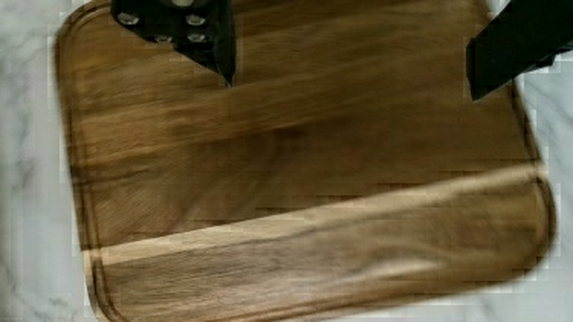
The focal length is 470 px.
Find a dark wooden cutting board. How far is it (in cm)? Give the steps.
Location: (307, 183)
Opposite edges: (71, 174), (546, 174)
Size in the image = 546 - 71 = 475 px
Real size ≈ 39.7 cm
Depth = focal length · real size / size in the image = 470 · 39.7 / 475 = 39.3 cm
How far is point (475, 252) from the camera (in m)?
0.383
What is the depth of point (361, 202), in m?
0.388
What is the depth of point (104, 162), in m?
0.401
